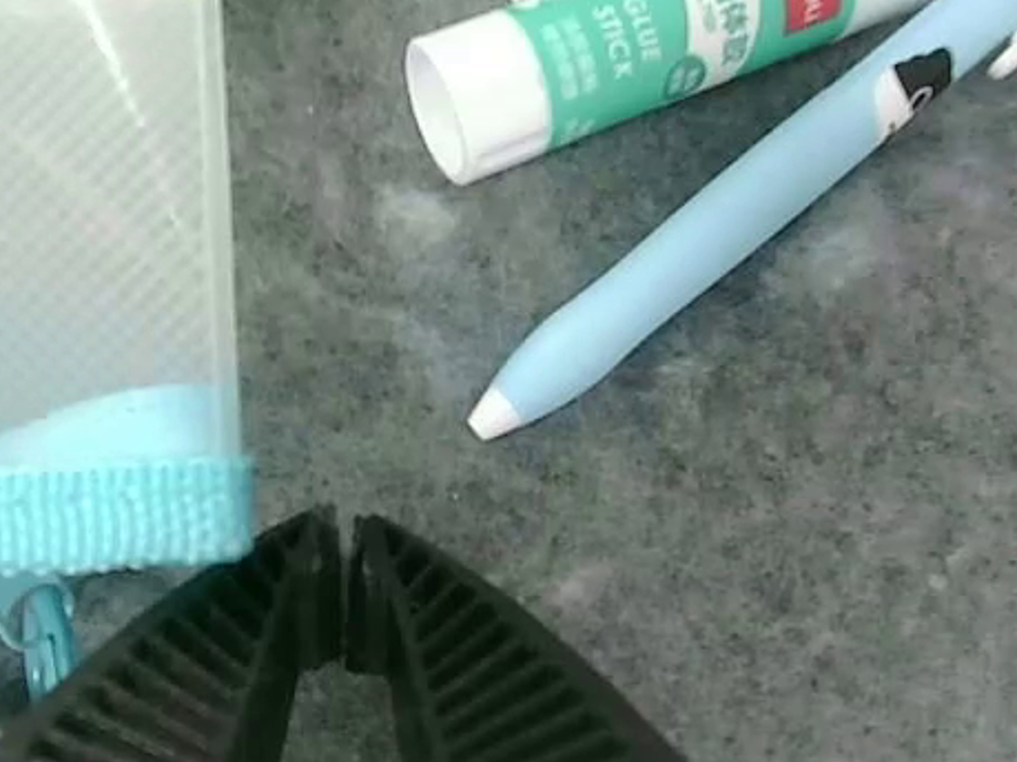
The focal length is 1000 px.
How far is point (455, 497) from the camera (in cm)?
14.1
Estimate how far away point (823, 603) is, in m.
0.148
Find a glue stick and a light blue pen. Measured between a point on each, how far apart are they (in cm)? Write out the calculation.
Glue stick: at (526, 78), depth: about 13.9 cm
Light blue pen: at (847, 122), depth: about 15.0 cm
Offset across the image: about 4.9 cm
Depth offset = 15.0 - 13.9 = 1.1 cm
Distance = sqrt(offset across the image^2 + depth offset^2) = sqrt(4.9^2 + 1.1^2) = 5.0 cm
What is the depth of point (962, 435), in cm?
15.3
